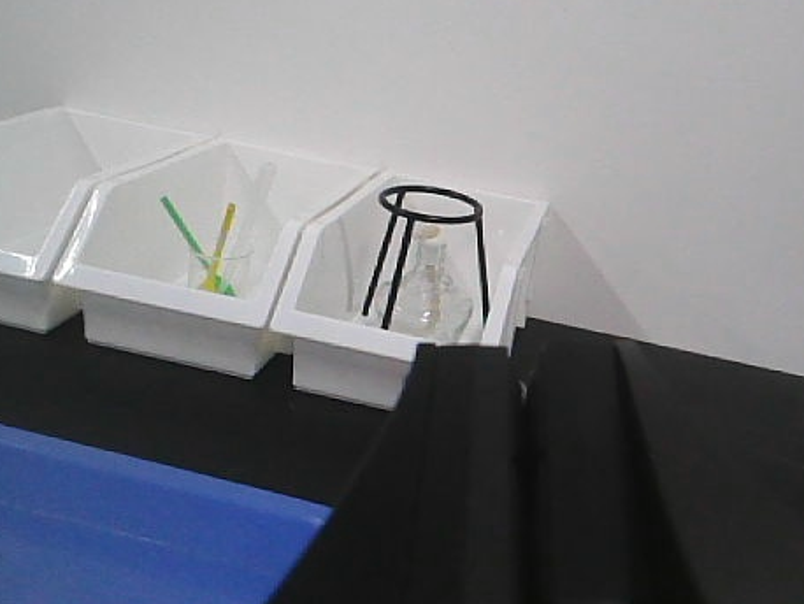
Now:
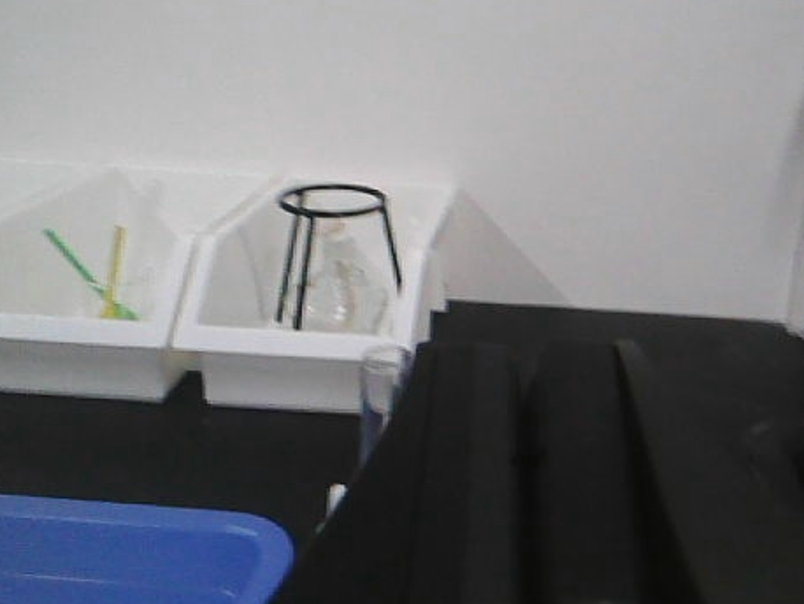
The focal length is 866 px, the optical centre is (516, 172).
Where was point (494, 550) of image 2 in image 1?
on the gripper
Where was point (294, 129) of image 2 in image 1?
[401, 130]
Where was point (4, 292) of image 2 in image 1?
[119, 253]
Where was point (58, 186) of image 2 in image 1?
[178, 158]
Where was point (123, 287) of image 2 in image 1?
[226, 261]
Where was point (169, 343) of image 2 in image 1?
[267, 324]
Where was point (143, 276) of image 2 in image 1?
[242, 252]
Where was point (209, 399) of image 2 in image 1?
[296, 384]
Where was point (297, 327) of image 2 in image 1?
[385, 326]
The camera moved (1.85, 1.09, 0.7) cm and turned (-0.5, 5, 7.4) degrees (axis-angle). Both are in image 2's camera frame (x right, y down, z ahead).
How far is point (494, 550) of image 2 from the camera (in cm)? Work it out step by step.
Match in image 1: it moves with the camera, so can't triangulate
Depth ≈ 7.3 cm
